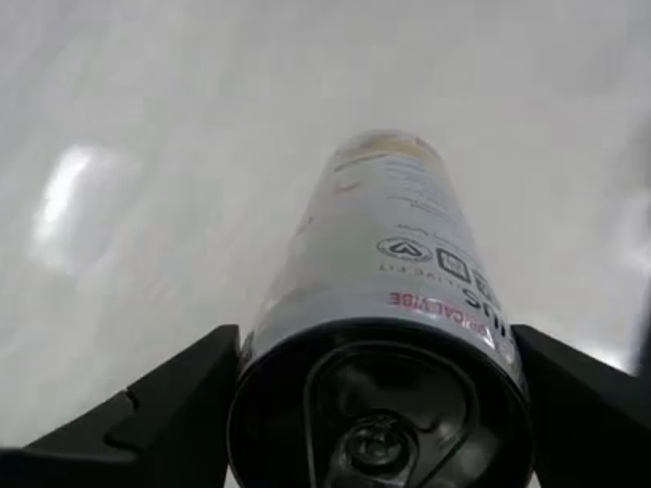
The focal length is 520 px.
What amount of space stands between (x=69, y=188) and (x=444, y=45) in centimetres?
22.1

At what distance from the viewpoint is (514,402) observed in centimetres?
8.0

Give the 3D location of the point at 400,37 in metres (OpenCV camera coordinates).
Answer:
(0.043, -0.119, 0.300)

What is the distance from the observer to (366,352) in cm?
7.9

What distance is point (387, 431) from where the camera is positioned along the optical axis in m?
0.081

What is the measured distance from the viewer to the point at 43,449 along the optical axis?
5.9 cm

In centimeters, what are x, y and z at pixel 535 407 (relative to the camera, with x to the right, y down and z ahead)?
(3.7, 2.9, 8.9)

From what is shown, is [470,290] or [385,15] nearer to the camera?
[470,290]

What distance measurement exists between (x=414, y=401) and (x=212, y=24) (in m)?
0.247

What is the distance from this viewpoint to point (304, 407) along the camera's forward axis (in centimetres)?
8.1

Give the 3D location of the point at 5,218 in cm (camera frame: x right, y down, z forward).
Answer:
(-14.8, -1.2, 23.8)

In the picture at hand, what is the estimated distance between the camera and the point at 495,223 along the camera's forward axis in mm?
311

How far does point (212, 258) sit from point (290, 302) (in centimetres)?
17.4

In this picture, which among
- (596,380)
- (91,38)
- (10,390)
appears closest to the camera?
(596,380)

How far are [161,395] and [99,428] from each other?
0.011 m

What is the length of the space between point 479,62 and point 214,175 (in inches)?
6.85

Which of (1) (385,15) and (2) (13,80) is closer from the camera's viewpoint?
(2) (13,80)

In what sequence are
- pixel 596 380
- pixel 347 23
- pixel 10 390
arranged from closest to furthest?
pixel 596 380 < pixel 10 390 < pixel 347 23

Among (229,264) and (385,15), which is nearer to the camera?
(229,264)

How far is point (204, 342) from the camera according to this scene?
9.7 cm

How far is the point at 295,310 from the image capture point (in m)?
0.085

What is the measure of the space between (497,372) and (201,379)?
0.150 ft

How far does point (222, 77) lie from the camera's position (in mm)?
271
